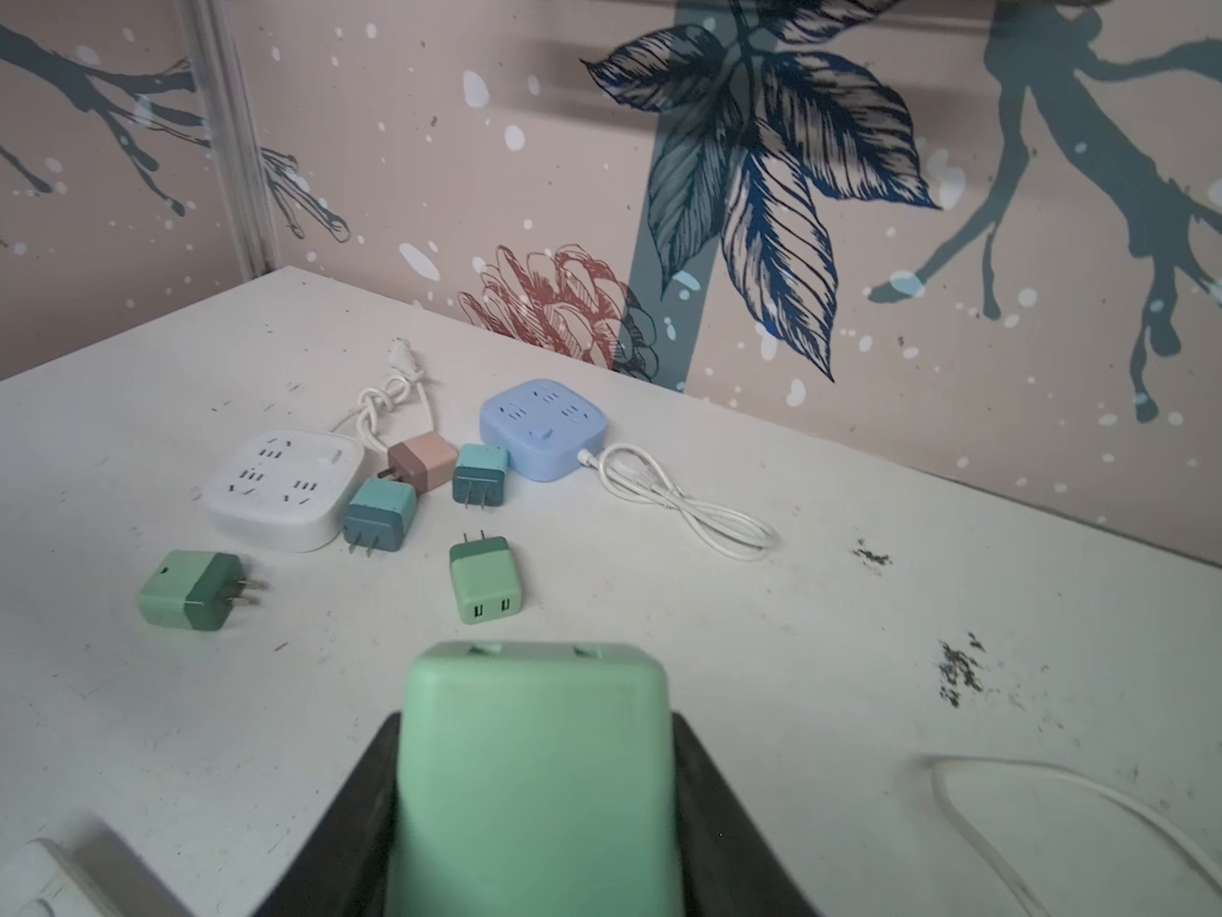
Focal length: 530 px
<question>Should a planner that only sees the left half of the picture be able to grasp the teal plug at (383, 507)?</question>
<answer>yes</answer>
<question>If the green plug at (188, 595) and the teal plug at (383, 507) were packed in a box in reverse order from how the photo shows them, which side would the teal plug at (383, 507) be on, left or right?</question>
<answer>left</answer>
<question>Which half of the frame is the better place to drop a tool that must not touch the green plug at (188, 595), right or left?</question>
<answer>right</answer>
